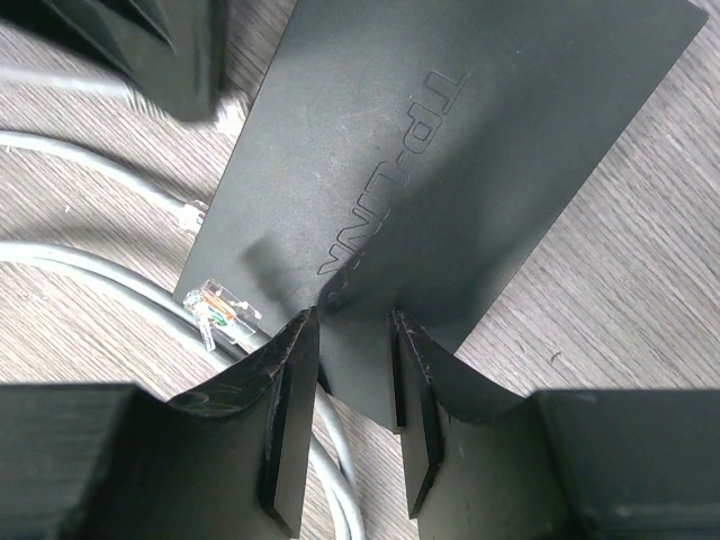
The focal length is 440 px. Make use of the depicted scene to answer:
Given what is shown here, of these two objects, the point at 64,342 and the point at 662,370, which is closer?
the point at 662,370

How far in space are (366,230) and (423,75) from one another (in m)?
0.049

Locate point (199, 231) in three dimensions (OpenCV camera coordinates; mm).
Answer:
(-57, -13, 155)

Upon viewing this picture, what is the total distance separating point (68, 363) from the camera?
0.221 m

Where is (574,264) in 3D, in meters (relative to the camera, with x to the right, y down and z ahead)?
(0.077, -0.002, 0.160)

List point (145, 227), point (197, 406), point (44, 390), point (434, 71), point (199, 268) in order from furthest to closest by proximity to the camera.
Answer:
1. point (145, 227)
2. point (199, 268)
3. point (434, 71)
4. point (197, 406)
5. point (44, 390)

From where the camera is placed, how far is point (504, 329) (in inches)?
6.79

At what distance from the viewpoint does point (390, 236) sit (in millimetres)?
143

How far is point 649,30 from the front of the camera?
0.370 ft

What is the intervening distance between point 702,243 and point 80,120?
239mm

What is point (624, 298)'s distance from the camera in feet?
0.525

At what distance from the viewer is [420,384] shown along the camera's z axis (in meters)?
0.086

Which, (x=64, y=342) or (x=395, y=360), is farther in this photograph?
(x=64, y=342)

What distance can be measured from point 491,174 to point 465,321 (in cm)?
4.9

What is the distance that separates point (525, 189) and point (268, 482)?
105 millimetres

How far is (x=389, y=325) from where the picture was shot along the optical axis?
147 mm

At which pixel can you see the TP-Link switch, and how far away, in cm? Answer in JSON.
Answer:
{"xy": [450, 168], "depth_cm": 13.2}

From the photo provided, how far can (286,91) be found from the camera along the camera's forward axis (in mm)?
135
